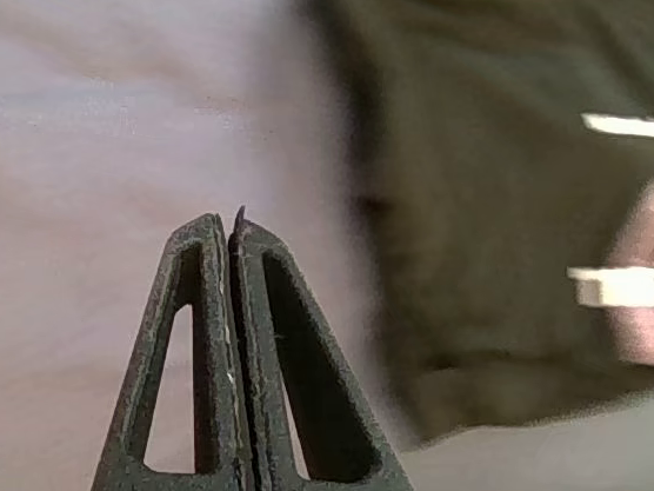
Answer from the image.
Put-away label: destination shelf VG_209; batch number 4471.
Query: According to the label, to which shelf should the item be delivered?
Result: The item should be delivered to shelf VG_209.
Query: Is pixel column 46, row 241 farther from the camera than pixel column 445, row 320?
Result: No
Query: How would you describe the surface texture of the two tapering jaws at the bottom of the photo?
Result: Rough and speckled
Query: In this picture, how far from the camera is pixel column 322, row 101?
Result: 381 millimetres
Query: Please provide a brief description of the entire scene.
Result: Two dark, tapering gripper jaws with triangular openings are held together in the lower part of the view, above a pale surface. A large, blurred dark item occupies the right side, with bright white shapes and something pinkish at the right edge.
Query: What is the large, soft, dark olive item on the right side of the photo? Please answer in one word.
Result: Fabric
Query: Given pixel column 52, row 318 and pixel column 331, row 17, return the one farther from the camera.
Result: Pixel column 331, row 17
